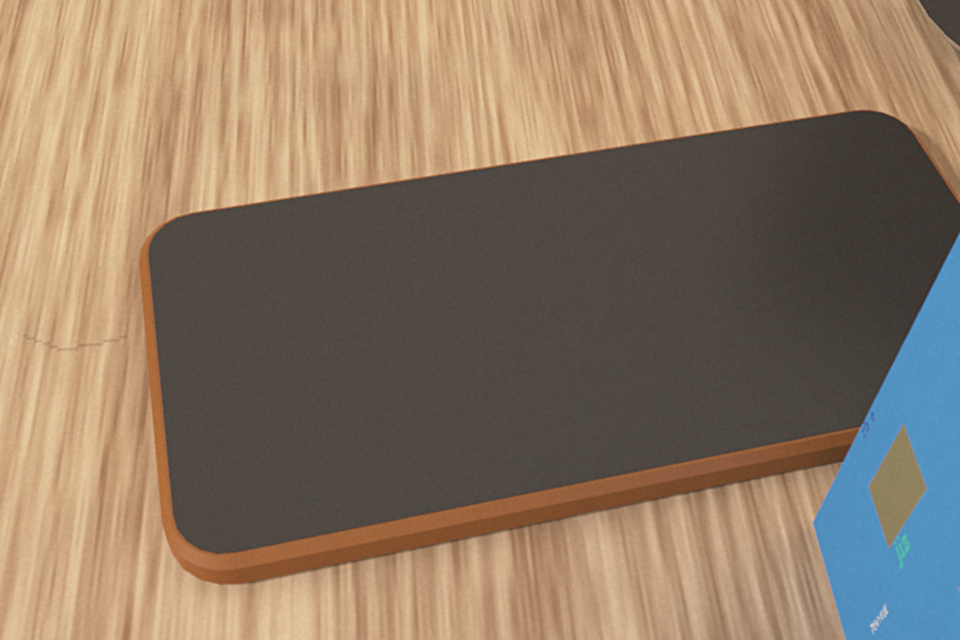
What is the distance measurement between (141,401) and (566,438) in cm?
7.4

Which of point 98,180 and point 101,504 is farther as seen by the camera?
point 98,180

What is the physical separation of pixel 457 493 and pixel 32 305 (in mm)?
90

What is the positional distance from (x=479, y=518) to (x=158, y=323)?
67 millimetres

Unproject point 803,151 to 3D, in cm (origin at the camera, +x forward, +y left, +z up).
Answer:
(23.8, -6.4, 3.4)

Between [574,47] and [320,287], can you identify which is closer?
[320,287]

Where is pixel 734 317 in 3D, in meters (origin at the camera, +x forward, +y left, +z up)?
(0.212, -0.045, 0.000)

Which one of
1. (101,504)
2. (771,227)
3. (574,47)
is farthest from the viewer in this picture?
(574,47)

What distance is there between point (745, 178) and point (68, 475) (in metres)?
0.136

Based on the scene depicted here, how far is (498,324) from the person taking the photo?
0.209 meters

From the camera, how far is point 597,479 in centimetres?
19.1

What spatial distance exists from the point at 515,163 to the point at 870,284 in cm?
7.1

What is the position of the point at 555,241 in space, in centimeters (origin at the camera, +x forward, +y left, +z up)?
(22.2, -1.4, 1.5)

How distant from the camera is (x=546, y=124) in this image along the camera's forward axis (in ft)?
0.830

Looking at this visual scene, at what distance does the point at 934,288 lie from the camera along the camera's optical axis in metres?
0.147

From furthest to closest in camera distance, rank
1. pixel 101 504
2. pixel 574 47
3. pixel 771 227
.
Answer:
1. pixel 574 47
2. pixel 771 227
3. pixel 101 504

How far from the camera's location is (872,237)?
22.4 cm

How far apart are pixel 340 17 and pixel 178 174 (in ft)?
0.192

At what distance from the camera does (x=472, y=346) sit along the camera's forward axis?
206 millimetres

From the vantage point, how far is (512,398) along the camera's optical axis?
20.0cm

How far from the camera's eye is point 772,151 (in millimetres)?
238

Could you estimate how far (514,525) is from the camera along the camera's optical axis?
192 millimetres
